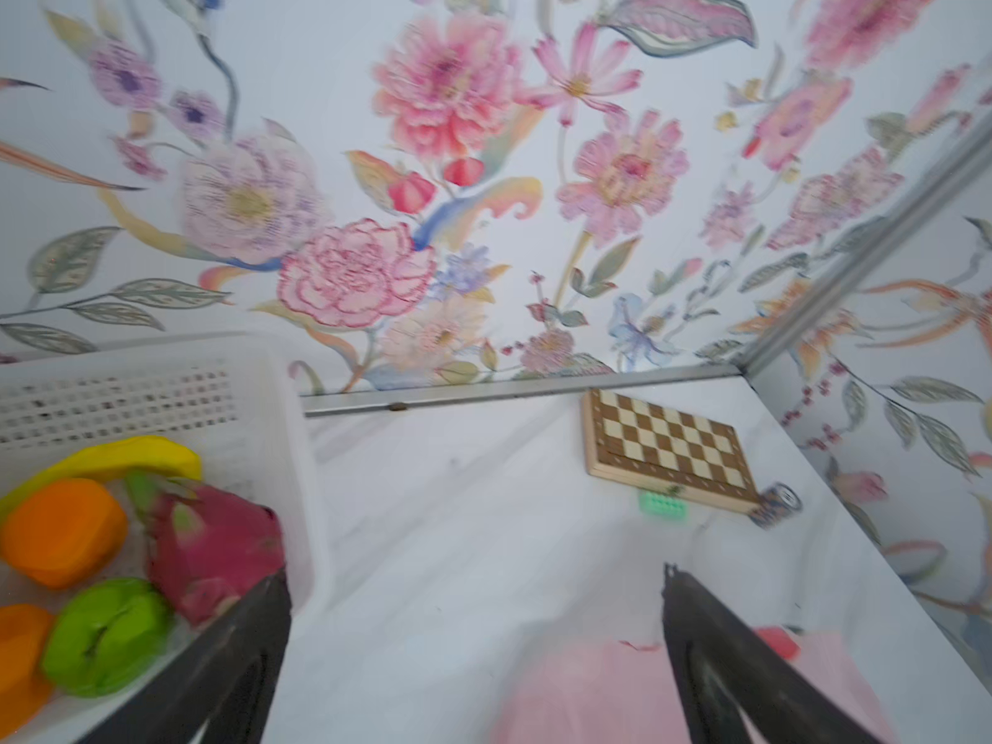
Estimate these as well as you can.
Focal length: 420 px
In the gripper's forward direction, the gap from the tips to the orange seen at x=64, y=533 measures sixteen centimetres.
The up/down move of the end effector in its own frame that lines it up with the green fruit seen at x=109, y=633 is nineteen centimetres down.
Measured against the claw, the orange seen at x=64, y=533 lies left.
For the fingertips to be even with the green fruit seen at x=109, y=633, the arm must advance eleven centimetres.
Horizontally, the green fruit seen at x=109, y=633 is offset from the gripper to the left.
